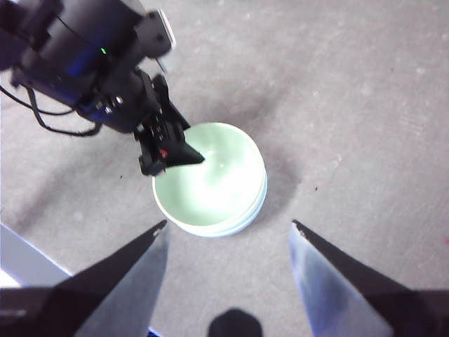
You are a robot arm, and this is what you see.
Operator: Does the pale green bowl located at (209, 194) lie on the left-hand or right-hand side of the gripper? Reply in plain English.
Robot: Horizontally, the pale green bowl located at (209, 194) is offset from the gripper to the left.
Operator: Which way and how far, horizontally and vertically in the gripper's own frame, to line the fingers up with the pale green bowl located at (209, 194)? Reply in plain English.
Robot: To line the gripper up with the pale green bowl located at (209, 194) in its own frame, it should move 0.027 metres left and 0.115 metres down.
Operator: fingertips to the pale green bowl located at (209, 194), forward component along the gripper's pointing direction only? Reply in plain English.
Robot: Measured along the approach axis, the fingertips are short of the pale green bowl located at (209, 194) by 0.267 metres.
